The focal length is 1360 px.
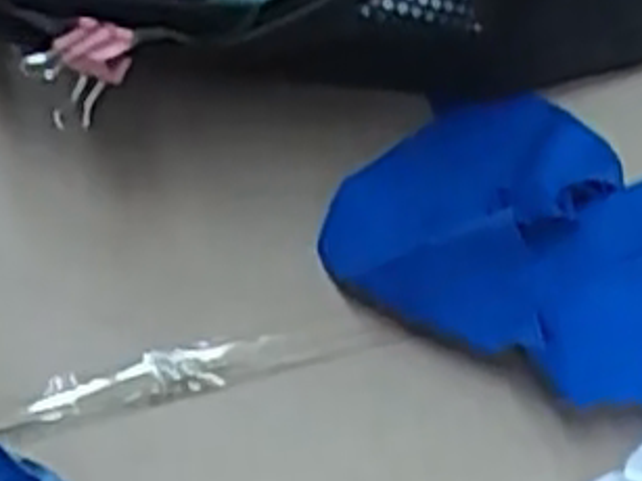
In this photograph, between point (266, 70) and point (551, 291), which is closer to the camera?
point (551, 291)

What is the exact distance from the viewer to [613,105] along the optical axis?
0.393 metres

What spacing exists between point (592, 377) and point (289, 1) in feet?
0.384

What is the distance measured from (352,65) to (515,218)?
80 mm

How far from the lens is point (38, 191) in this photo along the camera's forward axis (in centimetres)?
38.5

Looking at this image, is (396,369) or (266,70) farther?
(266,70)

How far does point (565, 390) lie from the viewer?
0.293 metres

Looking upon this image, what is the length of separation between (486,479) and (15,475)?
0.321ft

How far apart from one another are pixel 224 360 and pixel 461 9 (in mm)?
107

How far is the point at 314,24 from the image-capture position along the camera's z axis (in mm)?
331

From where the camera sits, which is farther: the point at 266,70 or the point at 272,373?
the point at 266,70

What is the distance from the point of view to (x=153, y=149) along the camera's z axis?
38.7cm

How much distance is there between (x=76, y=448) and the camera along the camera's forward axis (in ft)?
1.046

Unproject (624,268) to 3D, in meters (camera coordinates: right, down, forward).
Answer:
(0.073, 0.007, 0.322)

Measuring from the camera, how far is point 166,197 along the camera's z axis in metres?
0.379

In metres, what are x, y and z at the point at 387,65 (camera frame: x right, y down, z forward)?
(0.018, -0.048, 0.374)

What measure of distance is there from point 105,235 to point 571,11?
145 mm

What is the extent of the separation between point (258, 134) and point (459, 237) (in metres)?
0.101

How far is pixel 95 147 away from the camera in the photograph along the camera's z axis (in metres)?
0.384

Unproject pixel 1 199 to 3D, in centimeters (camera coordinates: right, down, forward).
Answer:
(-8.7, -1.1, 38.3)

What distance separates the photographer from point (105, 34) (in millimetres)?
340
